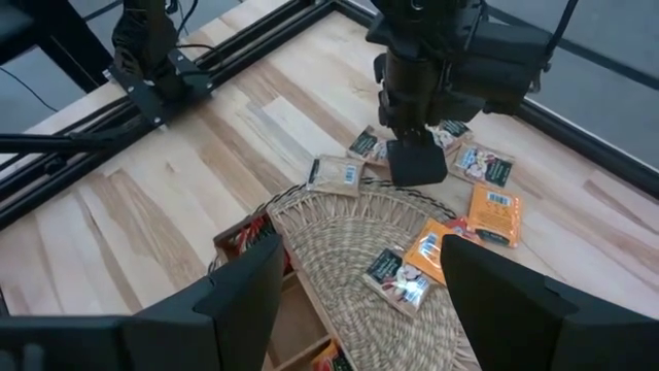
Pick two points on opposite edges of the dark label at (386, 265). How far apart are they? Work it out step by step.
Real size ≈ 4.3 cm
Opposite edges: (374, 280), (396, 254)
Apparent size = √((396 − 374)² + (280 − 254)²) = 34 px
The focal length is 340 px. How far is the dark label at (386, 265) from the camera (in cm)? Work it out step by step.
Depth = focal length × real size / apparent size = 340 × 4.3 / 34 = 43.0 cm
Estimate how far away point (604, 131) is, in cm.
144.2
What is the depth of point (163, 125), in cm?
57.6
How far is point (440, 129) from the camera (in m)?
0.511
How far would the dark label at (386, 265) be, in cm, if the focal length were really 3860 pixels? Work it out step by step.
Depth = focal length × real size / apparent size = 3860 × 4.3 / 34 = 488.2 cm
